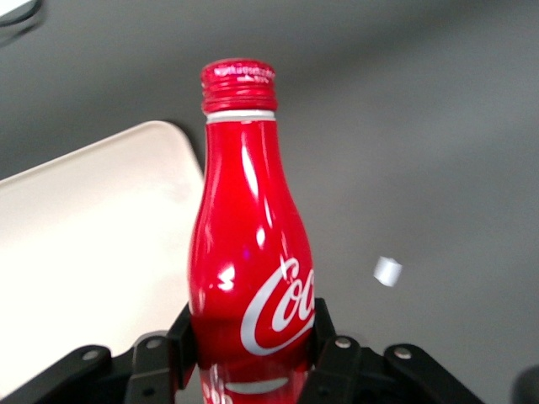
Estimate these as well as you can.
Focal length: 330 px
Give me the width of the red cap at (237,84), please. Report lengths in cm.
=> 1.7 cm
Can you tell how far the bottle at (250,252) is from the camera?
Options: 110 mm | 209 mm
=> 110 mm
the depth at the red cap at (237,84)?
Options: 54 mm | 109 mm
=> 109 mm
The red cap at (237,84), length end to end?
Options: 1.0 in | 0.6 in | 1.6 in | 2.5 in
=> 1.0 in
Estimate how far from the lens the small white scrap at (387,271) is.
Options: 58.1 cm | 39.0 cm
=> 39.0 cm
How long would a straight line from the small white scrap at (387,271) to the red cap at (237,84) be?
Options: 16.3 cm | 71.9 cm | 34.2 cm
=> 34.2 cm
